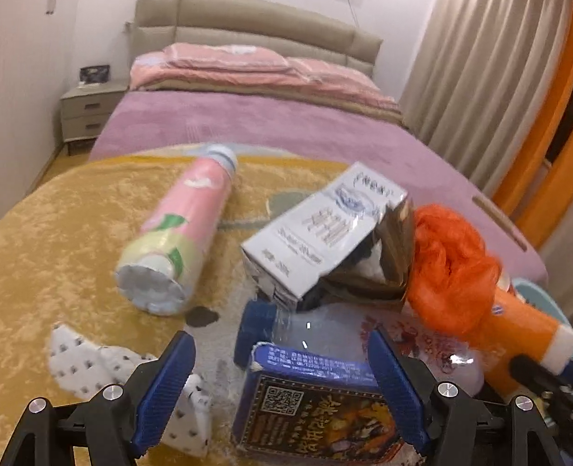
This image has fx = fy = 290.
1. Estimate the camera's range to the point at (316, 413). (Unit: metres) Number only.
0.109
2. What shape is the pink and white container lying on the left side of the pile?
It is roughly cylindrical, like a long tube.
3. How much larger is the depth of the point at (313, 62) than that of the point at (452, 174) in metres? Number only.
0.303
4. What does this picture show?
It shows a gripper's dark fingers in front of a pile of assorted packages and containers on a golden-brown surface, with a bed and curtains in the background.
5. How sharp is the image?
The image looks soft and smeared, so the fine print on the packages is hard to read.
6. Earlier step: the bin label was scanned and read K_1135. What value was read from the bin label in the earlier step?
The bin label was read as K_1135.
